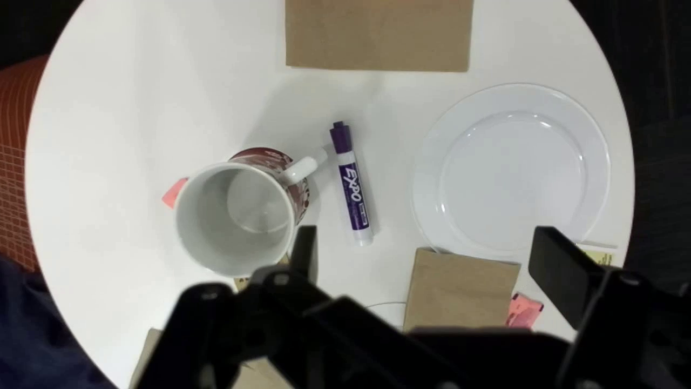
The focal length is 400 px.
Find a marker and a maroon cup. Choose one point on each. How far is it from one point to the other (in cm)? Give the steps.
Marker: at (354, 186), depth ≈ 37.6 cm
Maroon cup: at (237, 216), depth ≈ 39.3 cm
Offset across the image ≈ 12.0 cm
Depth offset = 39.3 − 37.6 = 1.7 cm
Distance = √(offset across the image² + depth offset²) = √(12.0² + 1.7²) = 12.1 cm
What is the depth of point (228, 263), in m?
0.32
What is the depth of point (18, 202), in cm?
68.2
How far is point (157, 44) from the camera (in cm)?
36.0
